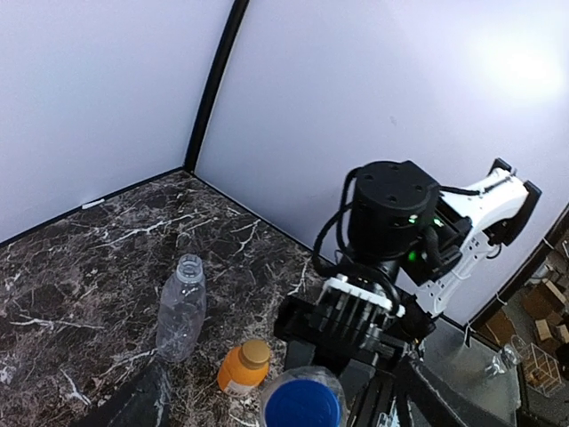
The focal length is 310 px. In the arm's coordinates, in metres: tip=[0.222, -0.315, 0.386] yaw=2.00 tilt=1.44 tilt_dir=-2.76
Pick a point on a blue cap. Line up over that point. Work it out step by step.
Blue cap: pixel (302, 404)
Where the gripper would land: (262, 402)
Error right in the image ≈ 0.015 m
Error up in the image ≈ 0.000 m
Image right, in the arm's axes = (cos(yaw), sin(yaw)) = (cos(2.00), sin(2.00)) = (-0.416, 0.909)
Image up, in the arm's axes = (-sin(yaw), cos(yaw)) = (-0.909, -0.416)
Move = error right × image right + error up × image up = 0.015 × (-0.416, 0.909) + 0.000 × (-0.909, -0.416) = (-0.006, 0.014) m
Target = tip + move = (0.222, -0.315) + (-0.006, 0.014) = (0.216, -0.301) m
Length of the move = √((-0.006)² + 0.014²) = 0.015 m
Lined up before moving (within 0.02 m)? 0.015 < 0.02, so yes
